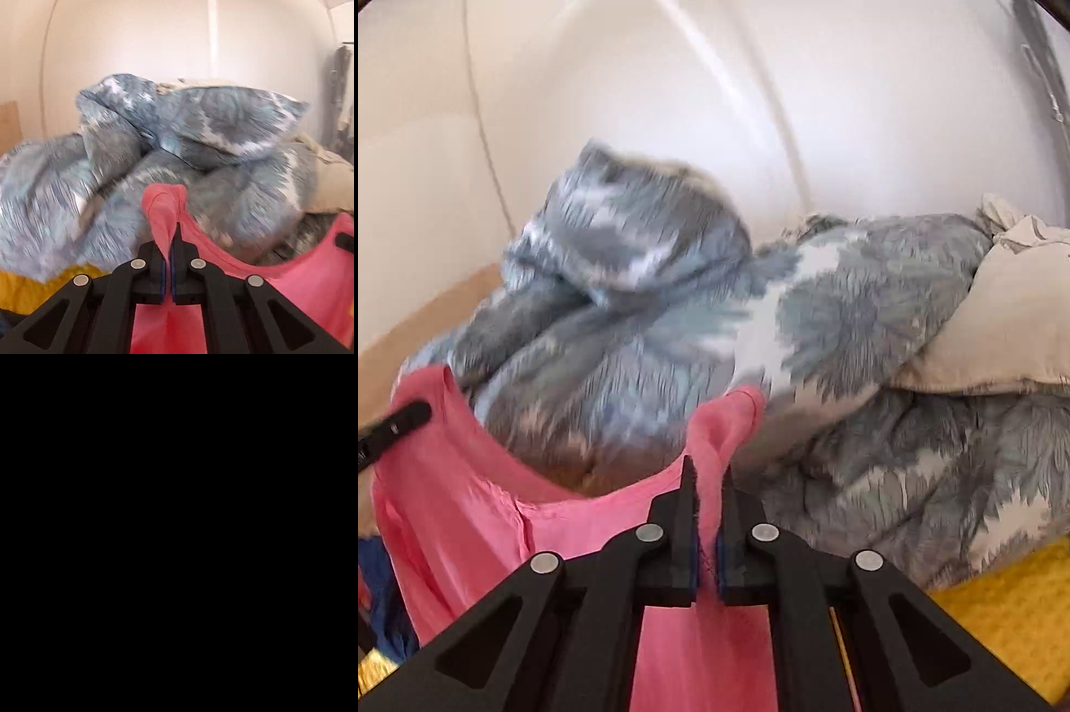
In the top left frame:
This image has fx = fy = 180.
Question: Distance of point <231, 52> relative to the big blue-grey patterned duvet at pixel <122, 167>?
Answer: ~78 centimetres

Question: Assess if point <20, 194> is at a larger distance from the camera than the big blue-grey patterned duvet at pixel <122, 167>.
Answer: No

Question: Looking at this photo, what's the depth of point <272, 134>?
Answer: ~23 centimetres

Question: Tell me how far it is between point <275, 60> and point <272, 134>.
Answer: ~83 centimetres

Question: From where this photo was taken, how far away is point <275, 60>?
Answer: ~71 centimetres

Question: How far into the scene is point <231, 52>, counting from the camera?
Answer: ~67 centimetres

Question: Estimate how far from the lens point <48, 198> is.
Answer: ~16 centimetres

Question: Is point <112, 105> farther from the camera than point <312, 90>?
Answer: No

